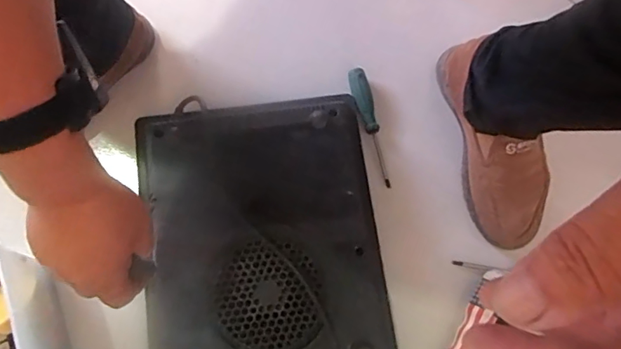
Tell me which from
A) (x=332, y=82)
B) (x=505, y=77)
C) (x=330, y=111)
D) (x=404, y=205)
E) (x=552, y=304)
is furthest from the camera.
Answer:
(x=332, y=82)

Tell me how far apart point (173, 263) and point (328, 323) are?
18.1cm

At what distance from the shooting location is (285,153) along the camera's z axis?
55.5 cm

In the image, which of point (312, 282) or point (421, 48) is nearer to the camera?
point (312, 282)

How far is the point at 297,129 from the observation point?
0.56 metres

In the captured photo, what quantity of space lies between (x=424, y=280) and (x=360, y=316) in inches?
4.43

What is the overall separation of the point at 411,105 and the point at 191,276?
0.37 meters

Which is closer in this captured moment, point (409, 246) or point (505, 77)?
point (505, 77)

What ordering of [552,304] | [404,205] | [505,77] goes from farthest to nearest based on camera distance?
1. [404,205]
2. [505,77]
3. [552,304]

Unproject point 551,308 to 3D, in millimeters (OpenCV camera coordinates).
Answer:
(70, 39, 147)

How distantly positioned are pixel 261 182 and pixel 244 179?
2.0cm

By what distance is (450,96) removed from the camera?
60.4cm

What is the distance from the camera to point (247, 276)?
52.1 centimetres

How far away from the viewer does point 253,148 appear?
55.0 cm

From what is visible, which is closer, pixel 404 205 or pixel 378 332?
pixel 378 332

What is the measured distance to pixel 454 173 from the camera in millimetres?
638

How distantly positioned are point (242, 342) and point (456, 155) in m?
0.36

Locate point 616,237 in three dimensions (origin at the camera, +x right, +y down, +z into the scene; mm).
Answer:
(80, 17, 134)

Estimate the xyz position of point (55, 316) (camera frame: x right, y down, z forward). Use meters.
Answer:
(-0.286, 0.160, 0.515)

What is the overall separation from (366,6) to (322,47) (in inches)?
3.29

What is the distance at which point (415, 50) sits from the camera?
27.01 inches

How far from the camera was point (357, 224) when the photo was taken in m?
0.56

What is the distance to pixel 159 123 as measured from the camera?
0.56 meters
